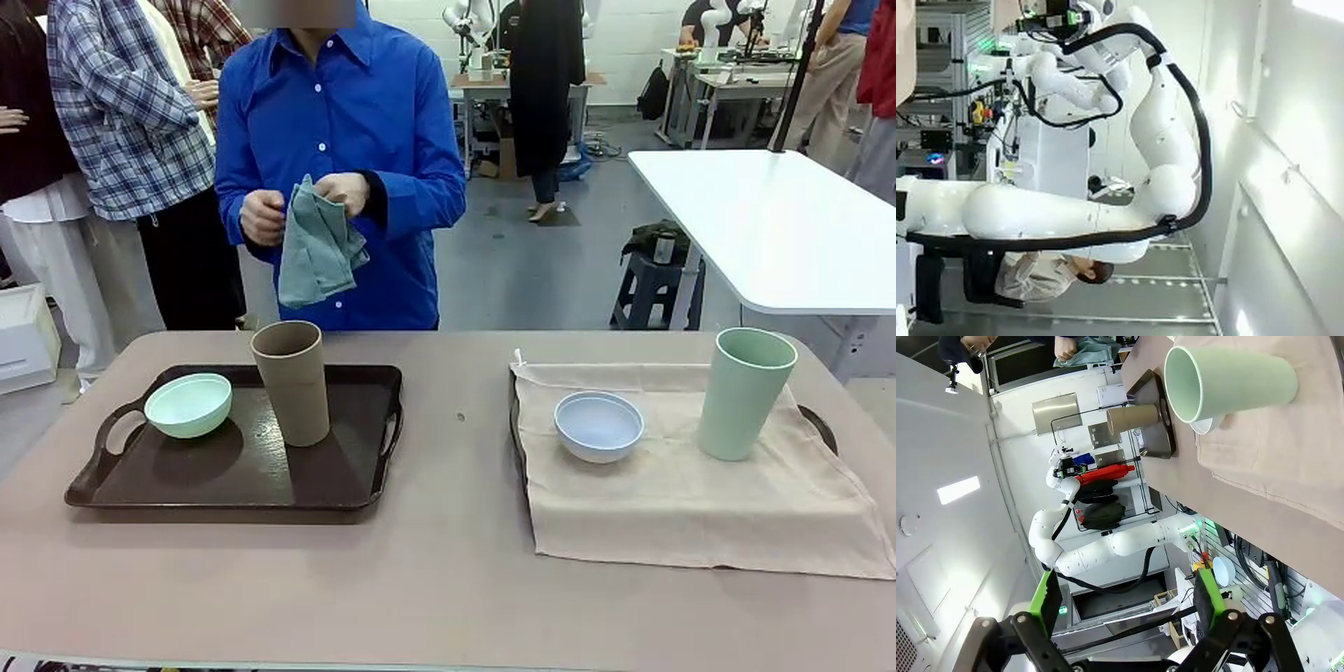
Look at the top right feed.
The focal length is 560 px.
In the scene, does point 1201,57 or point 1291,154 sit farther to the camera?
point 1201,57

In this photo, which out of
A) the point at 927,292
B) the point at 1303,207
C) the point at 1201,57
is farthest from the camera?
the point at 1201,57

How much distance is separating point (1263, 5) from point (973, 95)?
234.3 centimetres

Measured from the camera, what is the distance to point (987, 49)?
2794mm

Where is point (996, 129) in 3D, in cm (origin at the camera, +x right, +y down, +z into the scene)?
(-58.4, -18.5, 260.0)

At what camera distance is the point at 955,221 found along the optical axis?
0.997 m

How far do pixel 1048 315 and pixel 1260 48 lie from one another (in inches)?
97.81

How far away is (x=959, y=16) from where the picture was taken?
2.258 meters

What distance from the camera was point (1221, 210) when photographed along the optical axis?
178.78 inches

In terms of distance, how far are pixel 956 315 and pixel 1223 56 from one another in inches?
119.56

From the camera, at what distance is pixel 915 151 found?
10.509 feet

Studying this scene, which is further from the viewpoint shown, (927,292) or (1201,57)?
(1201,57)

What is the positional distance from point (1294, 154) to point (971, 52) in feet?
6.633

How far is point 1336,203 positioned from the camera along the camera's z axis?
9.129ft

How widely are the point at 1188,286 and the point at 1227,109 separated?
1.489 metres

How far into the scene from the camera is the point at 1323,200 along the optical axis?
9.520ft

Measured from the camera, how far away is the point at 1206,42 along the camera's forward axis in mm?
4964

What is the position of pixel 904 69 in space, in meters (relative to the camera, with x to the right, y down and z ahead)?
(-0.419, -0.197, 1.024)

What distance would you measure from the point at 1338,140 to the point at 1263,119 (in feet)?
3.435

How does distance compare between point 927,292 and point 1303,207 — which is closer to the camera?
point 927,292

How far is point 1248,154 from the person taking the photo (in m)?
4.017

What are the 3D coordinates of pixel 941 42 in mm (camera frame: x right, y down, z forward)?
(-967, -701, 2895)

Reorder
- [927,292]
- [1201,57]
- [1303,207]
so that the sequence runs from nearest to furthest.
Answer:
[927,292], [1303,207], [1201,57]
